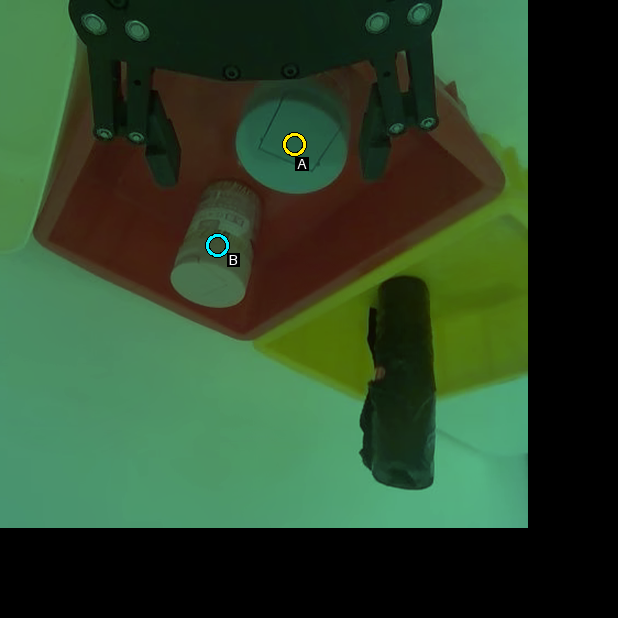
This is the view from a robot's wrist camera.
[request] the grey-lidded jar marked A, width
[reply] 4.8 centimeters
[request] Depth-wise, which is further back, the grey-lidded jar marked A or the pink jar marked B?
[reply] The pink jar
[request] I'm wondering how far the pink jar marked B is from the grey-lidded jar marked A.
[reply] 10.7 centimeters
